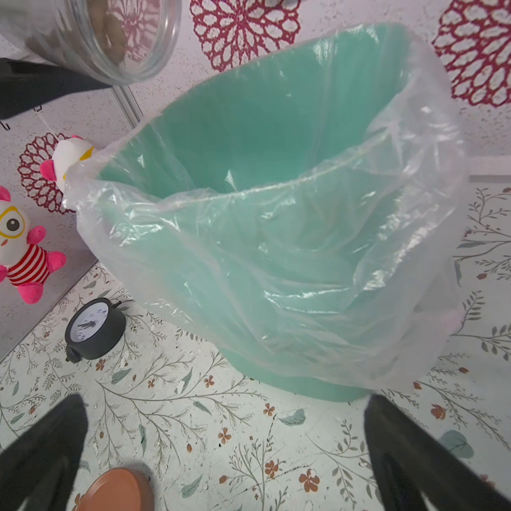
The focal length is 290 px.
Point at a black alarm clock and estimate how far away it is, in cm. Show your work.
Position in the image: (94, 331)
Endpoints: (65, 334), (125, 323)
Apparent size = sqrt((125 - 65)**2 + (334 - 323)**2) = 61 px
Physical size ~ 9.7 cm
Depth = focal length * physical size / apparent size = 290 * 9.7 / 61 = 46.1 cm
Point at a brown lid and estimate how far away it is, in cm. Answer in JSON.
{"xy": [120, 490], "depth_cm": 29.5}
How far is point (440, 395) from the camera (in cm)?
26.5
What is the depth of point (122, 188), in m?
0.147
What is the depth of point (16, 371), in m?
0.512
